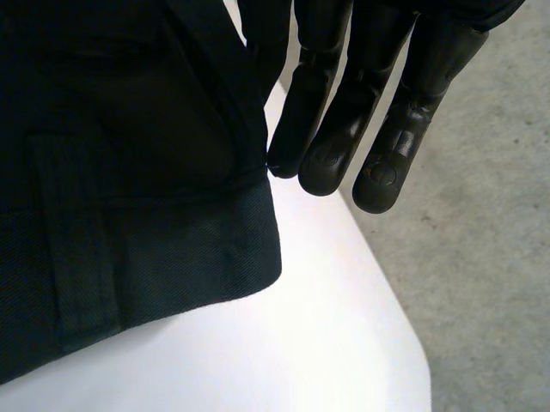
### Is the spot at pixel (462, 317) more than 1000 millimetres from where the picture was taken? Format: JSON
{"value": false}

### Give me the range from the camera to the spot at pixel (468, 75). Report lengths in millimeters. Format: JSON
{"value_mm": 480}

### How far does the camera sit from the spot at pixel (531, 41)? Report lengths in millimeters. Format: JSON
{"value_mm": 443}

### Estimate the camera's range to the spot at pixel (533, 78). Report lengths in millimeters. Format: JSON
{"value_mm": 451}

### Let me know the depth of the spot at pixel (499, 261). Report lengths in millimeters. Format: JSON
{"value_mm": 520}

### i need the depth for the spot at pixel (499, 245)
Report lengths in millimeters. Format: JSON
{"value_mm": 515}

